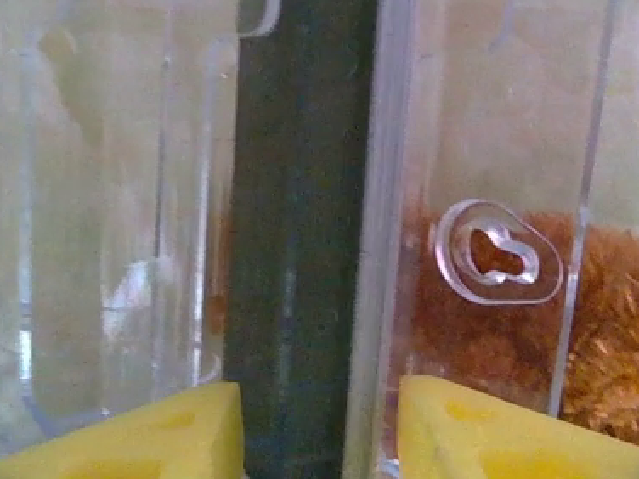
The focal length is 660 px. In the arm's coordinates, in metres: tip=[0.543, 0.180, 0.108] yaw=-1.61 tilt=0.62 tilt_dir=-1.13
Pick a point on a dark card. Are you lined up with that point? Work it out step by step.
Dark card: at (305, 218)
Spot straight below the gripper: (321, 409)
Gap right in the image ≈ -0.003 m
Gap up in the image ≈ 0.029 m
Image right, in the arm's axes = (cos(yaw), sin(yaw)) = (cos(-1.61), sin(-1.61)) = (-0.039, -0.999)
Image up, in the arm's axes = (-sin(yaw), cos(yaw)) = (0.999, -0.039)
Move = gap right · image right + gap up · image up = -0.003 · (-0.039, -0.999) + 0.029 · (0.999, -0.039) = (0.029, 0.002) m
Goal = tip + move = (0.543, 0.180) + (0.029, 0.002) = (0.572, 0.182) m
Distance to move = √(0.029² + 0.002²) = 0.029 m
Lined up (within 0.02 m)? 0.029 ≥ 0.02, so no
